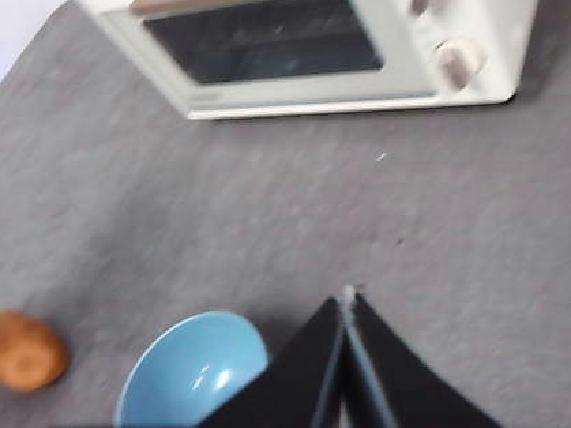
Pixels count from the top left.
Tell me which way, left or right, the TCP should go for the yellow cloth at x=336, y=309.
Not found
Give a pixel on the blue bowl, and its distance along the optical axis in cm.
x=192, y=370, 47.3 centimetres
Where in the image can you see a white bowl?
Not visible
